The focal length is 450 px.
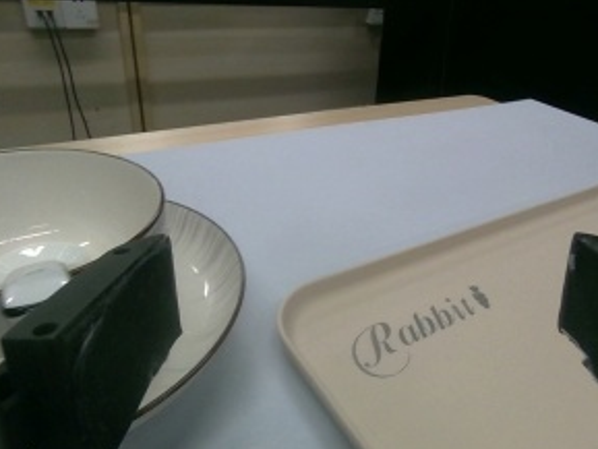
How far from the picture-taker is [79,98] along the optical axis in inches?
51.37

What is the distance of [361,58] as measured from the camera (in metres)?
1.800

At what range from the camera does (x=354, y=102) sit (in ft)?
6.213

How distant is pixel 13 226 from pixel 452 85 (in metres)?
1.542

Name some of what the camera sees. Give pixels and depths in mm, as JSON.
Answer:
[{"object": "bowl", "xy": [1, 230], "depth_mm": 226}]

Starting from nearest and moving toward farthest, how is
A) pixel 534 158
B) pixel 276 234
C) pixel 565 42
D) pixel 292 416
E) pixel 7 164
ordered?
pixel 292 416 → pixel 7 164 → pixel 276 234 → pixel 534 158 → pixel 565 42

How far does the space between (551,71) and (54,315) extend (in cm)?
138.5

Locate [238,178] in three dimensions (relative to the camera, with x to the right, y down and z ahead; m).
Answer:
(-0.049, -0.038, 0.378)

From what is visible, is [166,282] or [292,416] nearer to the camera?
[166,282]

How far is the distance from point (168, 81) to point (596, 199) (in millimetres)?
1332

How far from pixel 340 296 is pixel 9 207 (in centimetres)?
17.6

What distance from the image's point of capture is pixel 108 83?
133.8 centimetres

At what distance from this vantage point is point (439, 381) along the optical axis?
210 millimetres

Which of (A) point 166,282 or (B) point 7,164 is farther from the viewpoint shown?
(B) point 7,164

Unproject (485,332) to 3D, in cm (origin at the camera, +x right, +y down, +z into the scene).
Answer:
(10.2, 5.9, 24.0)

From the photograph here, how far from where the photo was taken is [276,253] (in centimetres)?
29.5

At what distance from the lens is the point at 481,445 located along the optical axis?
183 mm

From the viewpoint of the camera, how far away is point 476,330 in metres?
0.240
